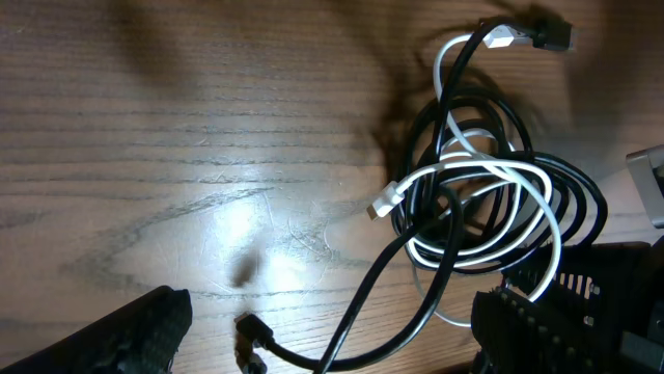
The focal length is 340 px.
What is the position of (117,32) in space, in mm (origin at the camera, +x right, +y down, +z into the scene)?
(-88, -62, 135)

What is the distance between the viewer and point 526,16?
0.614ft

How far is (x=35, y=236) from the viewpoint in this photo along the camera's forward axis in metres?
0.157

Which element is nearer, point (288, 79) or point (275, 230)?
point (288, 79)

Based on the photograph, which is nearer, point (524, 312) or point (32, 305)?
point (524, 312)

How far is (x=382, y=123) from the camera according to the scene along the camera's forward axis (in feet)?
0.615

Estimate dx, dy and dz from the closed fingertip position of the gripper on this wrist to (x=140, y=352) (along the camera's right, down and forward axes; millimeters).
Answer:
(-46, 6, -14)

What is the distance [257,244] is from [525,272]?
0.183m

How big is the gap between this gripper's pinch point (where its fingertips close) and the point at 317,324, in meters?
0.155

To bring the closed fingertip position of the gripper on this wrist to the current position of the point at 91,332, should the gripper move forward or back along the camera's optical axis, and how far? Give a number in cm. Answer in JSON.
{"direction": "back", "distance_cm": 2.9}

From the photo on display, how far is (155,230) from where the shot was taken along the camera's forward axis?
17.3cm

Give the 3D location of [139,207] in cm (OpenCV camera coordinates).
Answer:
(-9.6, 1.0, 16.6)

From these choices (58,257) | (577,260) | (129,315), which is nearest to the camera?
(129,315)

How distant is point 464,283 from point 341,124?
170 mm

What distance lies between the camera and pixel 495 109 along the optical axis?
198 millimetres

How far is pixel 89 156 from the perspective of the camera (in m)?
0.150

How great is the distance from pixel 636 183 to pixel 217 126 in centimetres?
21.3

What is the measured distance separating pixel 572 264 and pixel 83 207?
26.9 centimetres

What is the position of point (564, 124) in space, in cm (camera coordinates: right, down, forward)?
(15.9, -4.3, 22.9)

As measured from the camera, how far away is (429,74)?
7.23 inches

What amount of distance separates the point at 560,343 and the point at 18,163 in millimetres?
201

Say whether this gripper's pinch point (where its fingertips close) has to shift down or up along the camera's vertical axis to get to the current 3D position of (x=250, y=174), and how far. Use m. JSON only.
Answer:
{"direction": "up", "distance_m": 0.041}

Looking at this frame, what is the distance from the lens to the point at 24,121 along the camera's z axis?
13.7 cm

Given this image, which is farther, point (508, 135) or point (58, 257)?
point (508, 135)

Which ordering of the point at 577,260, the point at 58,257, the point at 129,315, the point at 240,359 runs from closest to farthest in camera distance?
the point at 129,315
the point at 58,257
the point at 577,260
the point at 240,359

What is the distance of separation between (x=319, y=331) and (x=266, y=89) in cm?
17.0

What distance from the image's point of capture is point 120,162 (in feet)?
0.508
